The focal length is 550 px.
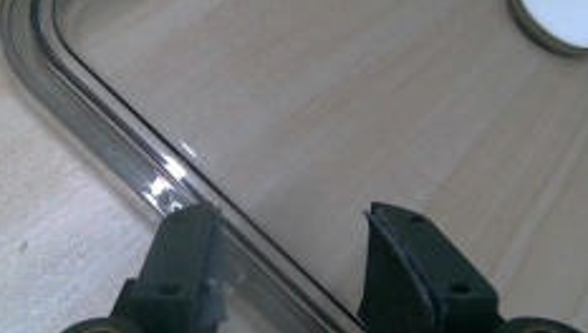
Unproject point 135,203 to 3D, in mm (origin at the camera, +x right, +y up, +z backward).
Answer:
(-34, -8, -113)

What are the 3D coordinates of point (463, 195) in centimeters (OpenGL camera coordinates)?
(4.3, -0.8, -14.6)

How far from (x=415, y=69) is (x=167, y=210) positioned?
8.5 cm

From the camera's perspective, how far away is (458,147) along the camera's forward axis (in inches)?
6.06

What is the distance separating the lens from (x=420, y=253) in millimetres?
80

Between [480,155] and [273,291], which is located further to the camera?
[480,155]

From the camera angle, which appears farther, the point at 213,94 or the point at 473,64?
the point at 473,64

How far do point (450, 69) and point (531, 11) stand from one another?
40 millimetres

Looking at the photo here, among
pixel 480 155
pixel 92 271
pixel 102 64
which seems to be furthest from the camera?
pixel 480 155

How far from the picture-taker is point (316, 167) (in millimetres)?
134

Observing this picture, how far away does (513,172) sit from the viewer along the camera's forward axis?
0.157 m

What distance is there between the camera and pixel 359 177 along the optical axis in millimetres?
137

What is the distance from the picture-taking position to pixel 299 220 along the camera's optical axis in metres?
0.125

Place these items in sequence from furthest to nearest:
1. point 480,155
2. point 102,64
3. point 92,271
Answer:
1. point 480,155
2. point 102,64
3. point 92,271

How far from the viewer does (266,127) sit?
0.135m

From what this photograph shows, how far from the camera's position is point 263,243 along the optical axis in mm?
119

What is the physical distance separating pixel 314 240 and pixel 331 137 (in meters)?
0.029

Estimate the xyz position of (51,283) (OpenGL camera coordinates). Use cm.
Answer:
(-4.7, -2.3, -10.0)

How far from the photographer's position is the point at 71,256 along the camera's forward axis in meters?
0.103

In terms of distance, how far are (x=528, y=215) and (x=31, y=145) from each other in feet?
0.411

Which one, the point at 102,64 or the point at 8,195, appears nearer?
the point at 8,195

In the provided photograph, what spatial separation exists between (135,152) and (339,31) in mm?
71
